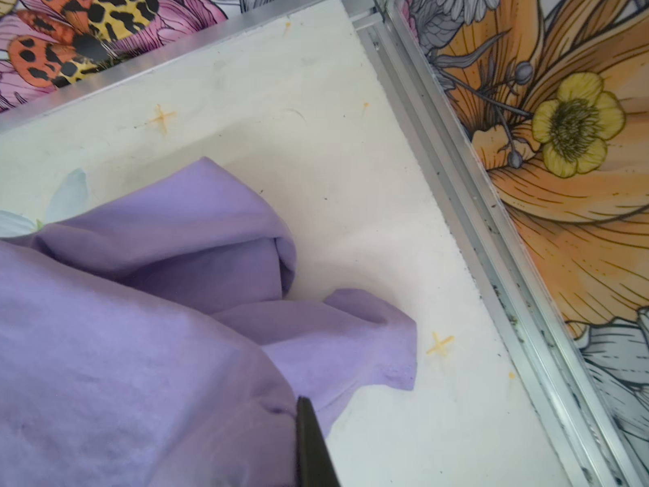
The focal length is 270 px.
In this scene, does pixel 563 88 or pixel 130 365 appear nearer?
pixel 130 365

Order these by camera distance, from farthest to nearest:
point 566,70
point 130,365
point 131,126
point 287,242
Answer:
point 131,126 → point 566,70 → point 287,242 → point 130,365

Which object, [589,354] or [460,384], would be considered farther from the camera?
[589,354]

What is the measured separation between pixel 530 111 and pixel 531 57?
0.117ft

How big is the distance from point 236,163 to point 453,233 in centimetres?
19.5

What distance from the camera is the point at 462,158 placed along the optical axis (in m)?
0.308

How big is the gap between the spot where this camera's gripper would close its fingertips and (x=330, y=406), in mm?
102

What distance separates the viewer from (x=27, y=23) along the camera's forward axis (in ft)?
0.721

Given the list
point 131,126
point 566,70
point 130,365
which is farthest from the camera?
point 131,126

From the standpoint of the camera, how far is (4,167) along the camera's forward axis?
0.232 metres

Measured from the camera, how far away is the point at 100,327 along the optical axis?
11.9 centimetres

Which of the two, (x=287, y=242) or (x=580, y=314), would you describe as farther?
(x=580, y=314)

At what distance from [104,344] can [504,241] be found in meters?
0.333

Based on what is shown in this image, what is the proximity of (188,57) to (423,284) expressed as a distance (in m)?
0.299

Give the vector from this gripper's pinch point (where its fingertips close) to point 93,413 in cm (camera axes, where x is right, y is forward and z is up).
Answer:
(-10.2, 2.7, -2.3)

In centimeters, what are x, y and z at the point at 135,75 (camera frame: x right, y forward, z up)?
(-19.4, 26.5, 16.1)

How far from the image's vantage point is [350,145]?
25.2cm

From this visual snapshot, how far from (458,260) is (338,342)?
13.0 cm

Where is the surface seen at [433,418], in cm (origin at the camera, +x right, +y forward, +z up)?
(7.9, 20.7, -12.2)

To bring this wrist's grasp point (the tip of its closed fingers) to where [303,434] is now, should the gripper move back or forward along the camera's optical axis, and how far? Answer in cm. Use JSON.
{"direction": "back", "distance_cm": 1.9}

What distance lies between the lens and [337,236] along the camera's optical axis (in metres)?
0.233

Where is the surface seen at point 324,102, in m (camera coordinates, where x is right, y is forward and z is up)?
(-0.002, 0.260, 0.121)

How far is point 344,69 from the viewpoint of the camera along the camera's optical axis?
0.881 feet

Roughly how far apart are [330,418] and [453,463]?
0.097 m

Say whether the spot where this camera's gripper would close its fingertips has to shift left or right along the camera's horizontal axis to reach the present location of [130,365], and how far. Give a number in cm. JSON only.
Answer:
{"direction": "left", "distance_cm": 8.1}

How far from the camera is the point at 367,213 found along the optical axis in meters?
0.239

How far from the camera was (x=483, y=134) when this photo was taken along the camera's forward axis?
29.4 centimetres
